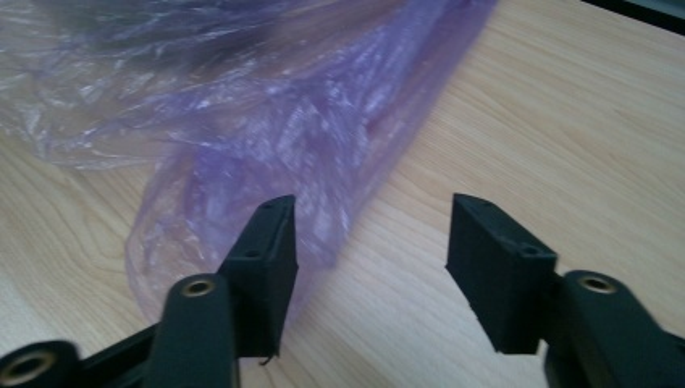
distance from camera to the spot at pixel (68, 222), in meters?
0.161 meters
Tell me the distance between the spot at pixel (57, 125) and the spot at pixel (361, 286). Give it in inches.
7.6 inches
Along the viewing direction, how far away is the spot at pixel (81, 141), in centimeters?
19.2 centimeters
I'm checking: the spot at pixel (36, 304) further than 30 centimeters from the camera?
Nope
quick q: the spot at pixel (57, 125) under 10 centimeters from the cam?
Nope
